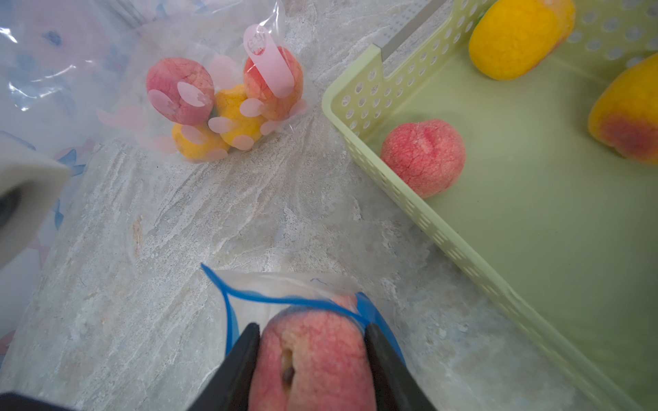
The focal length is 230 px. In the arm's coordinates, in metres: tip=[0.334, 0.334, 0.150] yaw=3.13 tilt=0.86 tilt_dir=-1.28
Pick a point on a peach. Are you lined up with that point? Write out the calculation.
Peach: at (313, 366)
Spot straight below the gripper: (315, 337)
Offset right in the picture: about 0.003 m
Offset up in the picture: about -0.007 m
Picture right, in the arm's axes = (cos(yaw), sin(yaw)) = (cos(3.13), sin(3.13)) = (-1.000, 0.012)
Picture up, in the arm's axes = (-sin(yaw), cos(yaw)) = (-0.012, -1.000)
Move = offset right * picture right + offset up * picture up = 0.003 * (-1.000, 0.012) + (-0.007) * (-0.012, -1.000) = (-0.003, 0.007) m
Goal = tip + move = (0.334, 0.334) + (-0.003, 0.007) = (0.331, 0.341) m
Length of the move = sqrt((-0.003)^2 + 0.007^2) = 0.008 m
Lined up (within 0.02 m)? 0.008 < 0.02, so yes
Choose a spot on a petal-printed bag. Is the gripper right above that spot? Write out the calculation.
Petal-printed bag: at (220, 106)
Spot straight below the gripper: (315, 337)
Offset right in the picture: about -0.113 m
Offset up in the picture: about 0.177 m
Picture right, in the arm's axes = (cos(yaw), sin(yaw)) = (cos(3.13), sin(3.13)) = (-1.000, 0.012)
Picture up, in the arm's axes = (-sin(yaw), cos(yaw)) = (-0.012, -1.000)
Move = offset right * picture right + offset up * picture up = -0.113 * (-1.000, 0.012) + 0.177 * (-0.012, -1.000) = (0.111, -0.178) m
Goal = tip + move = (0.334, 0.334) + (0.111, -0.178) = (0.445, 0.156) m
Length of the move = sqrt(0.111^2 + (-0.178)^2) = 0.210 m
Lined up (within 0.02 m)? 0.210 >= 0.02, so no
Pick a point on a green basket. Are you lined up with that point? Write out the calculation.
Green basket: at (534, 231)
Spot straight below the gripper: (315, 337)
Offset right in the picture: about 0.146 m
Offset up in the picture: about 0.063 m
Picture right, in the arm's axes = (cos(yaw), sin(yaw)) = (cos(3.13), sin(3.13)) = (-1.000, 0.012)
Picture up, in the arm's axes = (-sin(yaw), cos(yaw)) = (-0.012, -1.000)
Move = offset right * picture right + offset up * picture up = 0.146 * (-1.000, 0.012) + 0.063 * (-0.012, -1.000) = (-0.147, -0.061) m
Goal = tip + move = (0.334, 0.334) + (-0.147, -0.061) = (0.187, 0.273) m
Length of the move = sqrt((-0.147)^2 + (-0.061)^2) = 0.159 m
Lined up (within 0.02 m)? 0.159 >= 0.02, so no
